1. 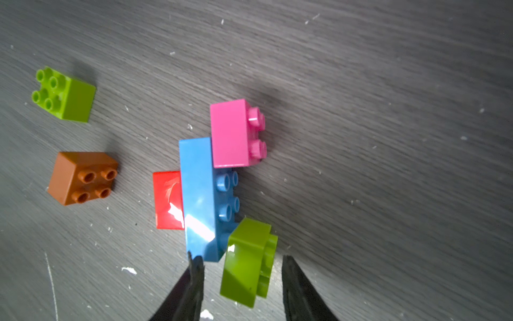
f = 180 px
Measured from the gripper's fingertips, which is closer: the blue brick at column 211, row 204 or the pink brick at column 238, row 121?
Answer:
The blue brick
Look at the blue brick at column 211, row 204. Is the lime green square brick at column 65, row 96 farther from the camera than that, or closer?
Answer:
Farther
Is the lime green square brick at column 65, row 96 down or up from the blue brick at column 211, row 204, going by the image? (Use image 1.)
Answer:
Up
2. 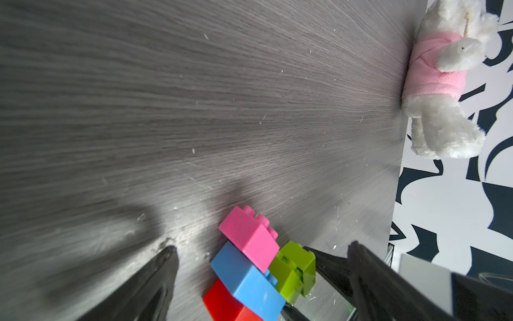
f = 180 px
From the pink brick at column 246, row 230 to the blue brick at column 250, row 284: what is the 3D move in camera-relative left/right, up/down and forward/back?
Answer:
Right 0.002 meters, down 0.031 meters, back 0.003 meters
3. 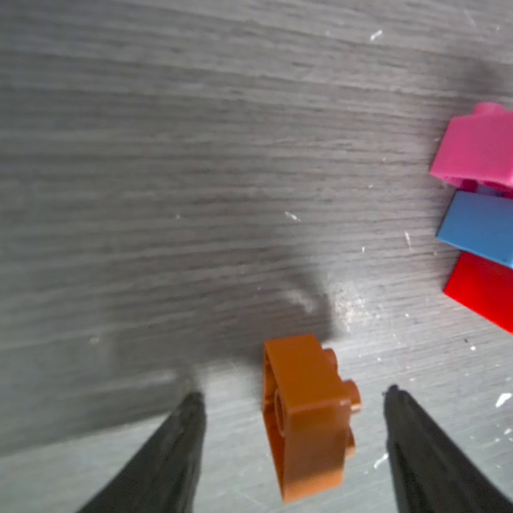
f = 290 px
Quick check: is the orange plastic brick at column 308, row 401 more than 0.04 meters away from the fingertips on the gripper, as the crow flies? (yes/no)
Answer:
No
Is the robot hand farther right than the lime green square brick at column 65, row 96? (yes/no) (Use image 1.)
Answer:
Yes
